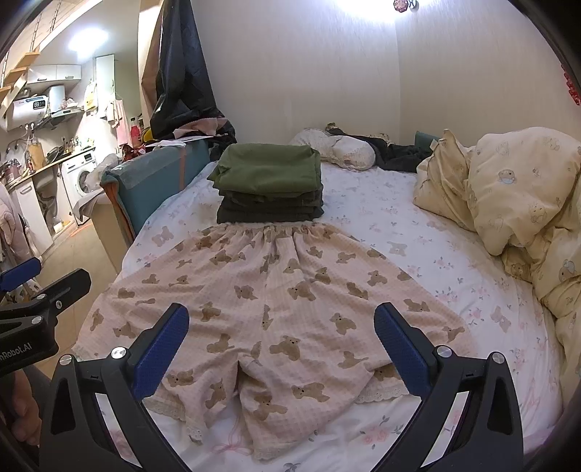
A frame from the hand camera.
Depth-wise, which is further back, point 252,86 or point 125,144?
point 252,86
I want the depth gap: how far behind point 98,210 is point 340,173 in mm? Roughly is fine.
325
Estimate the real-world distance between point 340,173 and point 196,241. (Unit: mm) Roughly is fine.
742
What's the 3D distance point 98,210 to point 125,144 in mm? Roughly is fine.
294
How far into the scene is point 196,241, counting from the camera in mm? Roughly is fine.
505
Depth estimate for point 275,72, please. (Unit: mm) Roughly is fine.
1227
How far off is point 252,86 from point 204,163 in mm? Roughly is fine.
686
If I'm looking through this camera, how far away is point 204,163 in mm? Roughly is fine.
1142
